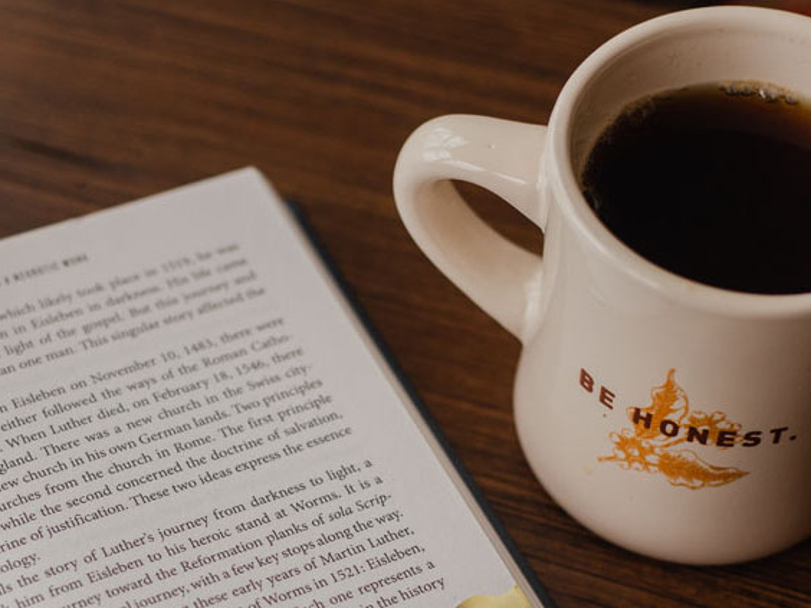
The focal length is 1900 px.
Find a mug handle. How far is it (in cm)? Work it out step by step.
Location: (460, 224)
Opposite edges: (449, 115), (521, 339)
Span in the image = √((521 − 449)² + (339 − 115)²) = 235 px
Actual span ≈ 5.2 cm
Distance = focal length × actual span ÷ span in the image = 1900 × 5.2 ÷ 235 = 42.0 cm
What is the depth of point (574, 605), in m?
0.431
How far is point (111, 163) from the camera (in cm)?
50.6
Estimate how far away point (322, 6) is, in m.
0.543
